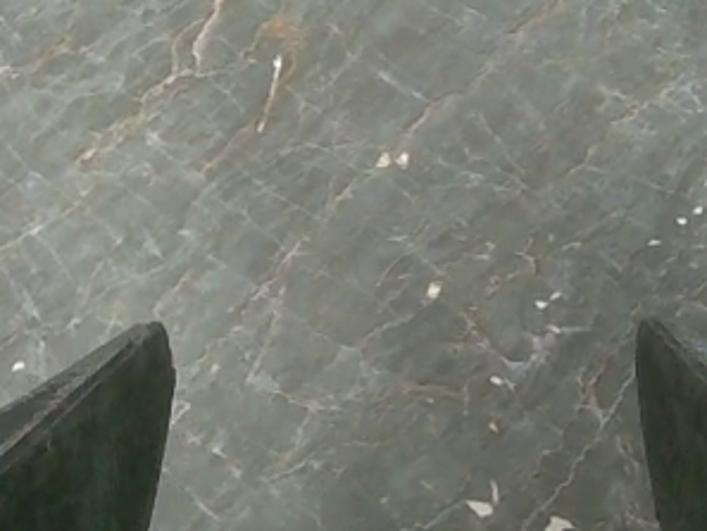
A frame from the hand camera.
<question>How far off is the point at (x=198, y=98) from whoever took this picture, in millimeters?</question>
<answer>361 millimeters</answer>
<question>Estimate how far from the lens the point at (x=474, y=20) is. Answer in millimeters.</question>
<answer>363 millimeters</answer>
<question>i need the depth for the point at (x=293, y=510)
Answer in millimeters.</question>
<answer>308 millimeters</answer>
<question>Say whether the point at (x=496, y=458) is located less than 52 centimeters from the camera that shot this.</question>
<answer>yes</answer>
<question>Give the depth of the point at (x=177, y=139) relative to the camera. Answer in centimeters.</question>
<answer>35.6 centimeters</answer>
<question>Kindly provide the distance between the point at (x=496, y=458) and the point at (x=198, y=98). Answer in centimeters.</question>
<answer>17.5 centimeters</answer>
